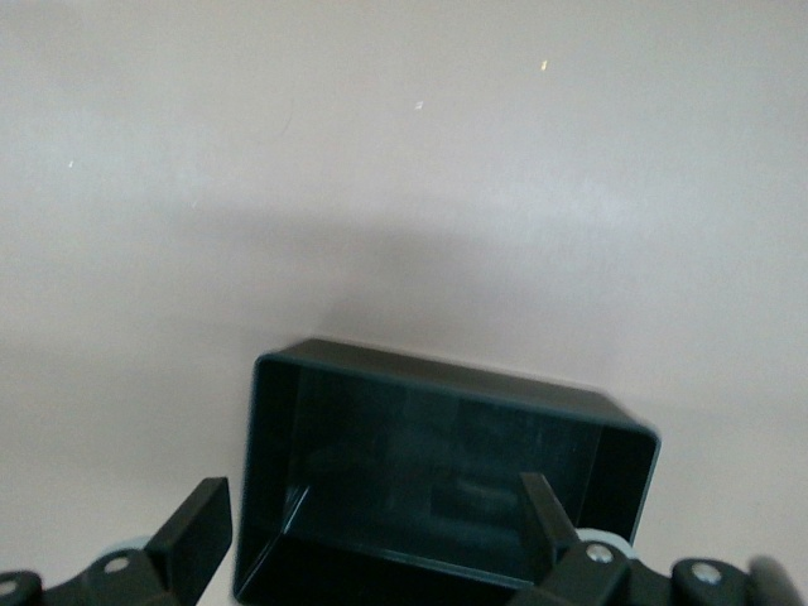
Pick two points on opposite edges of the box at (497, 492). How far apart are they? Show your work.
Real span: about 32.7 cm
Endpoints: (246, 468), (641, 506)
Span in the image = sqrt((641 - 246)^2 + (506 - 468)^2) = 397 px
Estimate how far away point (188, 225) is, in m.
0.487
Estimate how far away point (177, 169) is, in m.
0.479
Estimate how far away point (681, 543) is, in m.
0.476
